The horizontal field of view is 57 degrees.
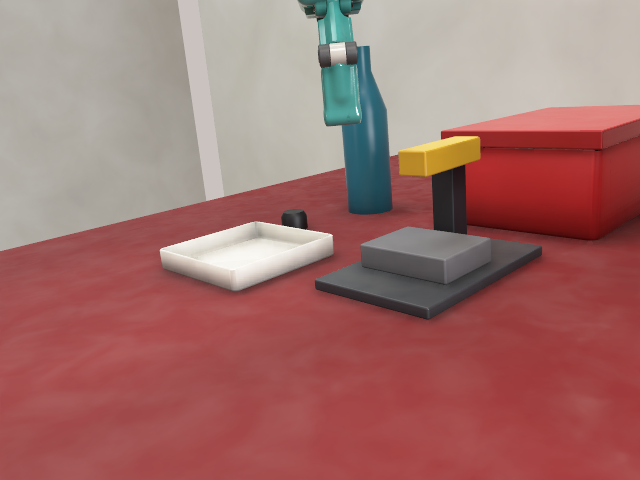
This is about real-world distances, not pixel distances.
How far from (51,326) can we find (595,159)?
505mm

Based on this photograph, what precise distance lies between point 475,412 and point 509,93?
1124 mm

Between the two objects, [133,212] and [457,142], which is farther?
[133,212]

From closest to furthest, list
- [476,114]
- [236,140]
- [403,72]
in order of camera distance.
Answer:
[476,114]
[403,72]
[236,140]

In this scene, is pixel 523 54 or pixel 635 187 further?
pixel 523 54

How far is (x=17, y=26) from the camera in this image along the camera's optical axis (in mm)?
3170

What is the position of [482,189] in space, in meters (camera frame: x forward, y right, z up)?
(0.643, 0.177, 0.055)

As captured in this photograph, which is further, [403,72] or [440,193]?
[403,72]

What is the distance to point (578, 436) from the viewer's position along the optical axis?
11.14 inches

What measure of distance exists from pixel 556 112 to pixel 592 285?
0.35 m

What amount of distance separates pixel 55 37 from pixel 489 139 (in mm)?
3331

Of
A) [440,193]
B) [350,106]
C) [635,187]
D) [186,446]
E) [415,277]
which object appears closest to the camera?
[186,446]

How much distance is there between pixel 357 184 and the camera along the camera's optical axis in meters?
0.76

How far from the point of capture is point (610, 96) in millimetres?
1153

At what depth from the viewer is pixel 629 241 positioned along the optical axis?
56.3 centimetres

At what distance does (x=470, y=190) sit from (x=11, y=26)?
128.89 inches

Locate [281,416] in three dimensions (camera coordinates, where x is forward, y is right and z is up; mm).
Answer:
(323, -21, -97)

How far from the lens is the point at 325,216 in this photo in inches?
30.69

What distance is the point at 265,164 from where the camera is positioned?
1974 mm

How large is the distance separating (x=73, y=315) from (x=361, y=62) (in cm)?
45.1

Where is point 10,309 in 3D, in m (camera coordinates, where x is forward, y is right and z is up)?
(0.534, -0.281, -0.063)

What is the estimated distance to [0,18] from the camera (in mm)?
3108

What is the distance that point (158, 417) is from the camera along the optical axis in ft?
1.09
